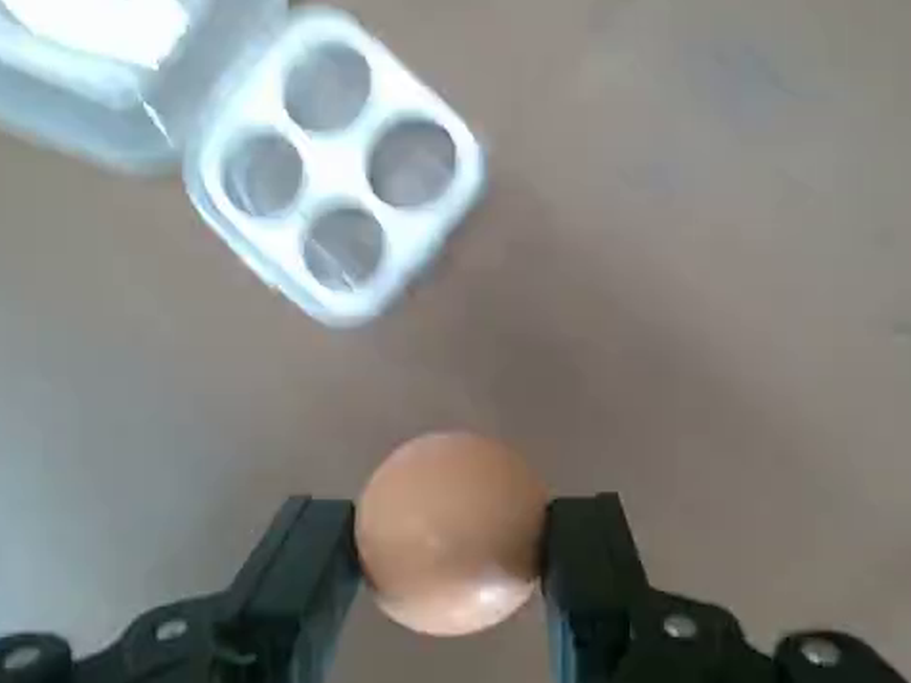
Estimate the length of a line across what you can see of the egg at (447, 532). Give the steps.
True span ≈ 3.5 cm
Endpoints: (436, 636), (459, 431)
Span in pixels = √((459 − 436)² + (636 − 431)²) = 206 px
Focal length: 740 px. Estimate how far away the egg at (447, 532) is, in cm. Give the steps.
Depth = focal length × true span / span in pixels = 740 × 3.5 / 206 = 12.6 cm
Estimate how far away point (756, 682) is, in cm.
8.7
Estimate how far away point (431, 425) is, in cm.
34.9
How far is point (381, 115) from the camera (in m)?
0.298
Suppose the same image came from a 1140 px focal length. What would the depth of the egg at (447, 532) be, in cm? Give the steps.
Depth = focal length × true span / span in pixels = 1140 × 3.5 / 206 = 19.4 cm
